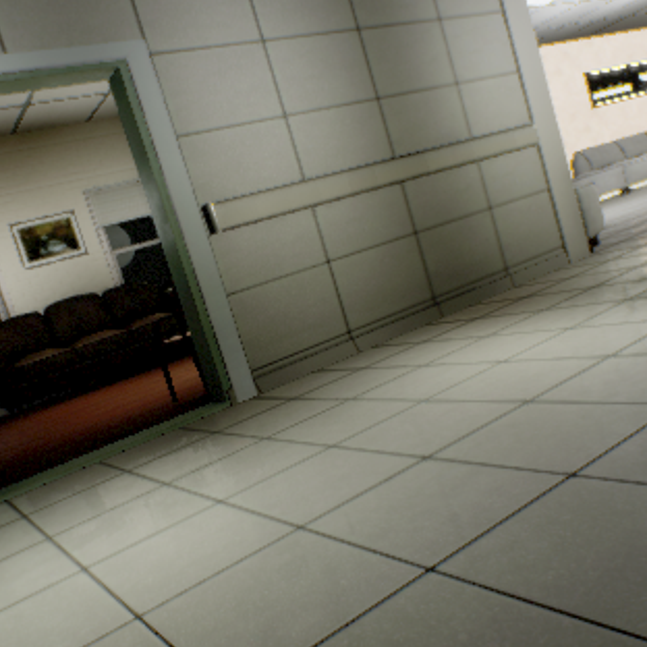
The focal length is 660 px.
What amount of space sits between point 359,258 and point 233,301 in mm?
1038

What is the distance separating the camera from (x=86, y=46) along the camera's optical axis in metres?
3.62

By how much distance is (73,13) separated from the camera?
3615 mm

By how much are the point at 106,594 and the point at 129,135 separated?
292 centimetres

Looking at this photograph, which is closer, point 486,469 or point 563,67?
point 486,469

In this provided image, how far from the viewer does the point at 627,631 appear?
3.56ft

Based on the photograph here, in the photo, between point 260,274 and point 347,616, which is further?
point 260,274

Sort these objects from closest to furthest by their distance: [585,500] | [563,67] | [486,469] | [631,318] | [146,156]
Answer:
[585,500], [486,469], [631,318], [146,156], [563,67]

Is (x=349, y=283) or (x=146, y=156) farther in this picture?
(x=349, y=283)

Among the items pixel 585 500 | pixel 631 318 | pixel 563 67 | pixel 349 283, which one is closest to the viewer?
pixel 585 500

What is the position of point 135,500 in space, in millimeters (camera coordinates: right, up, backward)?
(-752, -706, -2519)

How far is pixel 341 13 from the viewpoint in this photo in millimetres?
4727

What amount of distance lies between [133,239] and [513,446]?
7.87 metres

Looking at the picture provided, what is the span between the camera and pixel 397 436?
7.94 ft

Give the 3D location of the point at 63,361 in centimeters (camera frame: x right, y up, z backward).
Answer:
(-292, -44, -706)

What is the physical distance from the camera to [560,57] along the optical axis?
14585mm

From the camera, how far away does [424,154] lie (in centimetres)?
499

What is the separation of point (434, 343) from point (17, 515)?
2483mm

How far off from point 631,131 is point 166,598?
16.6m

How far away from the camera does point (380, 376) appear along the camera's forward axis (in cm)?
355

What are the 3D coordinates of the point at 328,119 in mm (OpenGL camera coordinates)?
(1, 1360, -4581)

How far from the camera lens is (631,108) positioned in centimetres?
1587

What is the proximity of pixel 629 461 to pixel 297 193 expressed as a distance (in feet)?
9.83
